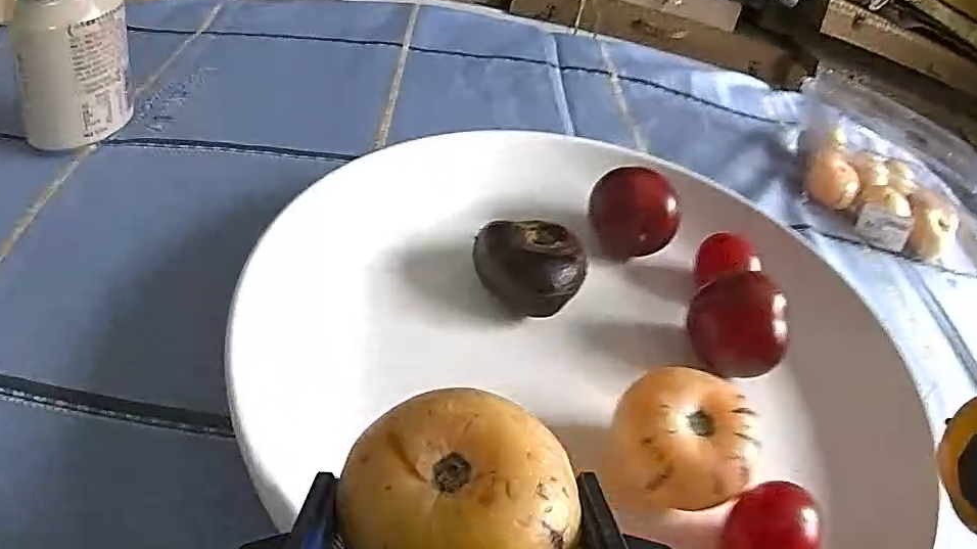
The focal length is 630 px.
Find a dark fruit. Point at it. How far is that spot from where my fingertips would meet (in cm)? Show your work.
Where the fingertips would meet: at (457, 493), depth ≈ 13.1 cm
Dark fruit: at (530, 266), depth ≈ 22.4 cm
Ahead = object depth - fingertip depth = 22.4 - 13.1 = 9.3 cm
Right of the fingertips ≈ 2.6 cm
Down from the fingertips ≈ -5.7 cm
Total distance = sqrt(ahead^2 + right^2 + down^2) = sqrt(9.3^2 + 2.6^2 + (-5.7)^2) = 11.2 cm
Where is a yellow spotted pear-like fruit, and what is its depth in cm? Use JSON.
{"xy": [459, 511], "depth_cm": 9.7}
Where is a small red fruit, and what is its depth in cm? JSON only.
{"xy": [769, 530], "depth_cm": 15.4}
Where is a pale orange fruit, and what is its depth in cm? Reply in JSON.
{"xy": [685, 440], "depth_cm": 16.7}
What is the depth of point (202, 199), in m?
0.262
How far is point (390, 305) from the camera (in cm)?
22.5
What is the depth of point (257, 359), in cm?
16.7
